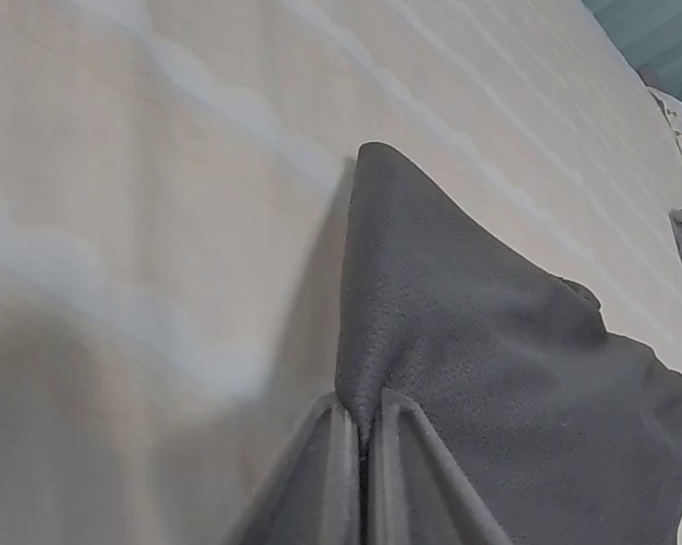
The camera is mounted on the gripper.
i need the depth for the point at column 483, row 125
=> ~10.0in.
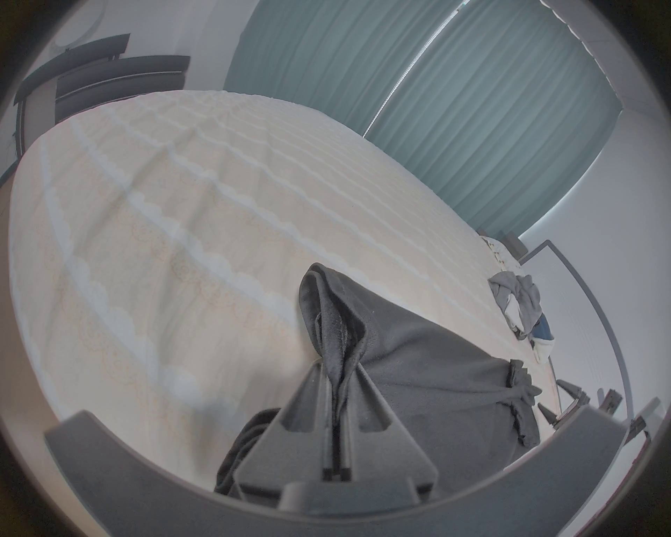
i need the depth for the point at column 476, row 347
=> ~8.4in.
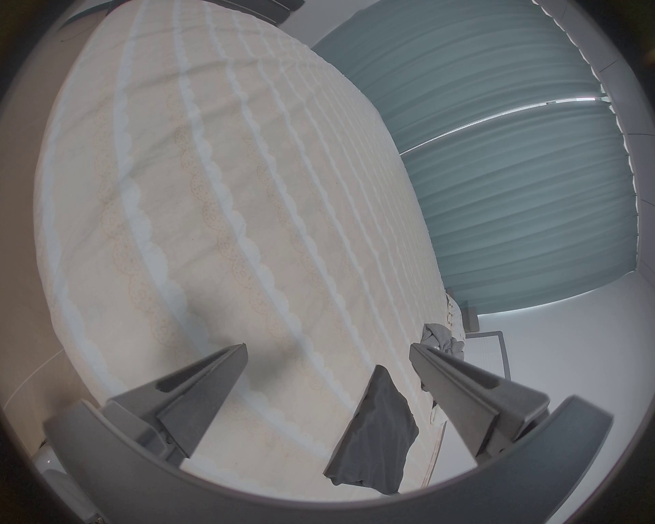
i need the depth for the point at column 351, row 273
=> ~10.8in.
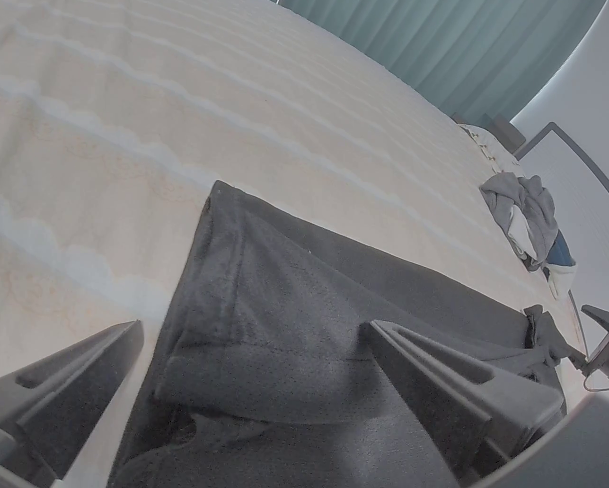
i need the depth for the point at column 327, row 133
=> ~9.5in.
